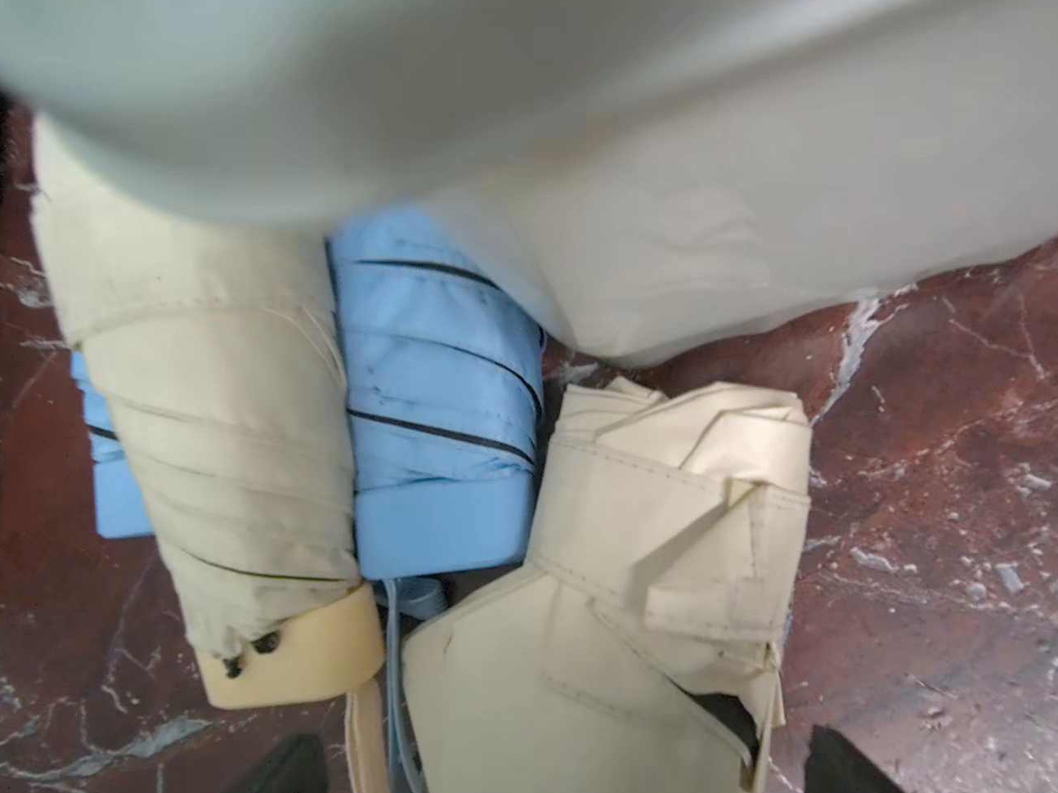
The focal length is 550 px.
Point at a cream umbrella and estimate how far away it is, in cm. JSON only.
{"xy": [589, 678], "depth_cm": 11.7}
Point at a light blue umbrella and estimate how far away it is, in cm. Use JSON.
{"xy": [437, 414], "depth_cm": 14.8}
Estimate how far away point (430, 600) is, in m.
0.168
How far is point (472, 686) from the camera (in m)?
0.130
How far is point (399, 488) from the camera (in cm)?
15.2
